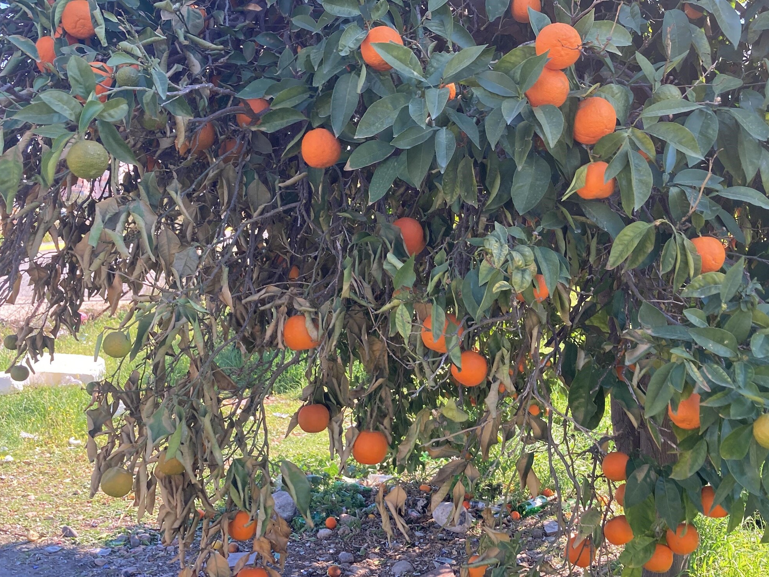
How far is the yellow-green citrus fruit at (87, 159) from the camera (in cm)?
109.6
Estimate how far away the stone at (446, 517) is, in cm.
330.5
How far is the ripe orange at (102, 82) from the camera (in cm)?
126.1
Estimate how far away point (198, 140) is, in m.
1.488
